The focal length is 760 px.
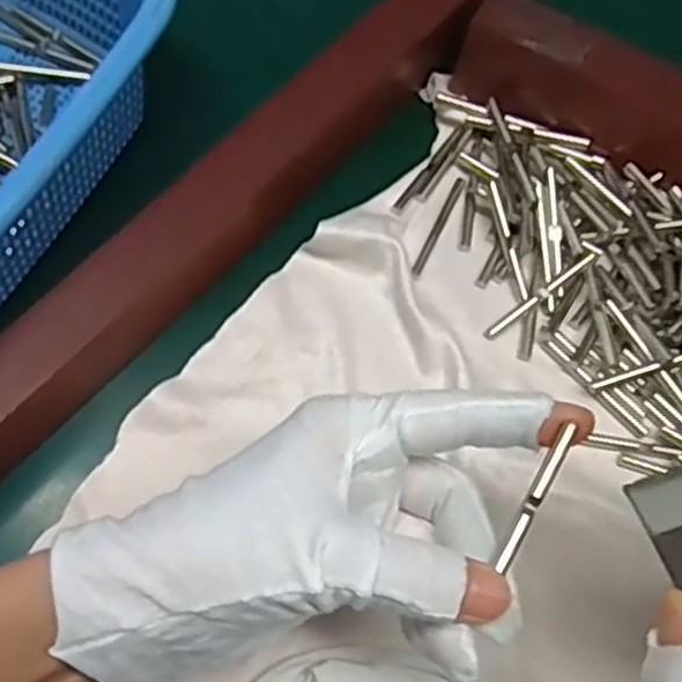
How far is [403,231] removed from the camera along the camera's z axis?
34.4cm

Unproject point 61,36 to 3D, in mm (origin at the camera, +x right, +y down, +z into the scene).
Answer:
(-129, -136, 360)

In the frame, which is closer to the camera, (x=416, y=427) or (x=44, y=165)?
(x=416, y=427)

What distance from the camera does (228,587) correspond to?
7.40 inches

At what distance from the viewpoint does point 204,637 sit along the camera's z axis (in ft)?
0.64

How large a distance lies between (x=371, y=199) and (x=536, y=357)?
98 mm

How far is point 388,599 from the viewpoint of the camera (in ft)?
0.63

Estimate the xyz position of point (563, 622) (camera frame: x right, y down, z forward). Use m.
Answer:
(0.079, 0.102, 0.273)

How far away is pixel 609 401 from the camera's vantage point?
32.1cm

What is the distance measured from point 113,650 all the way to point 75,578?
22 millimetres

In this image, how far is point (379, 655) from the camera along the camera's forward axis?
26.1 centimetres

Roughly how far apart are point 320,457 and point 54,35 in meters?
0.26

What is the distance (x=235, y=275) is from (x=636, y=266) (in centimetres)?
16.9

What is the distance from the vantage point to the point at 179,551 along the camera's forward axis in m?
0.19

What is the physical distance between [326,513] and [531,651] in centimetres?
12.7

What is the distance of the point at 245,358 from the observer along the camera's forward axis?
31.1 centimetres

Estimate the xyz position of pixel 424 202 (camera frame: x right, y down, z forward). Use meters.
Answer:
(0.035, -0.058, 0.353)

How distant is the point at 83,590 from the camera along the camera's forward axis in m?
0.19

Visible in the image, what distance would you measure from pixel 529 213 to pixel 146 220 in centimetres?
15.9
